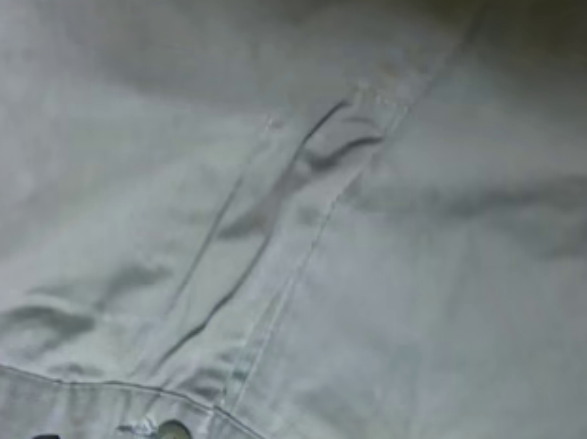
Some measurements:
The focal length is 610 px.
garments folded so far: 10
### I want to know how far the spot at (50, 202) is from the camera. No need to be exact.
Roughly 22 cm.

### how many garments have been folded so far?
10 garments have been folded so far.

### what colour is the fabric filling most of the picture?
the fabric is a pale grey.

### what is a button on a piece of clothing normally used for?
it's used to fasten the clothing closed.

### Tell me the distance from the viewpoint to the point at (163, 432). No need to be exact.
Roughly 24 cm.

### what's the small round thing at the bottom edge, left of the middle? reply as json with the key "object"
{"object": "button"}

### Please report the distance between the lens and the spot at (168, 166). No need to be exact.
Roughly 21 cm.

